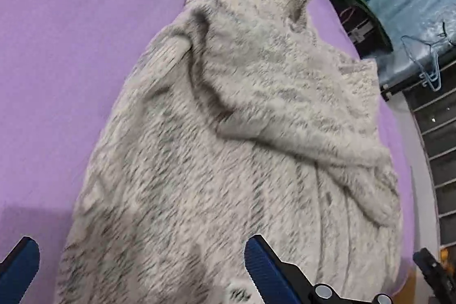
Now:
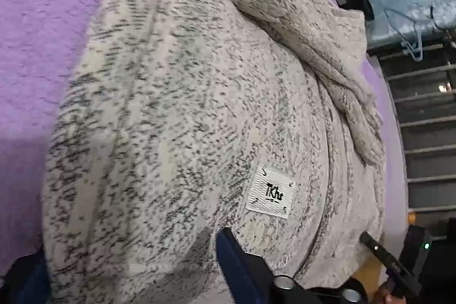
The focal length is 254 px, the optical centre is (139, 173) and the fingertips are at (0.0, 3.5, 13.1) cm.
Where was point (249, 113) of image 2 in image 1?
[213, 240]
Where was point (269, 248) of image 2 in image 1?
out of view
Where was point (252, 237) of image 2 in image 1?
out of view
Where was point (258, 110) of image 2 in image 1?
[224, 235]
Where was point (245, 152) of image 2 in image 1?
[208, 271]
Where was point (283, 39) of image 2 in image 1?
[269, 144]
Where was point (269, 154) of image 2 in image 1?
[235, 267]
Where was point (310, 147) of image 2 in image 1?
[289, 247]
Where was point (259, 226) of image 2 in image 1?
out of view
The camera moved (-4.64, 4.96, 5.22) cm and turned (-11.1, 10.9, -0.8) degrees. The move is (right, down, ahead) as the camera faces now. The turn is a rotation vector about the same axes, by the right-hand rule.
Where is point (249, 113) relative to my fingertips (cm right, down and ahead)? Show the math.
Match in image 1: (213, 240)
Lens distortion: large, but it has little effect on this depth
Without the rotation = (213, 240) rotated by (11.1, -10.9, 0.8) degrees = (161, 188)
Parallax in x = 161 − 249 = -88 px
Pixels from centre = 161 − 139 = 22 px
Depth = (focal length × move right − pixels from centre × move ahead) / parallax = (254 × (-4.64) − 22 × 5.22) / (-88) = (-1178.56 − 114.84) / (-88) = -1293.4 / (-88) = 14.7 cm
Right of the camera ≈ 7.0 cm
Down from the camera ≈ -3.9 cm
From the fingertips = (right, down, depth) − fingertips = (7.0, -3.9, 14.7) − (0.0, 3.5, 13.1) = (7.0, -7.4, 1.6) cm
Is that point where the fingertips would close? no
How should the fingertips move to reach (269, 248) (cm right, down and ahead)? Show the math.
Match in image 1: out of view, so can't triangulate
Estimated depth ≈ 15.9 cm
Right of the camera ≈ 9.2 cm
Down from the camera ≈ 5.3 cm
From the fingertips = (right, down, depth) − fingertips = (9.2, 5.3, 15.9) − (0.0, 3.5, 13.1) = (9.2, 1.8, 2.8) cm
Is that point where the fingertips would close? no
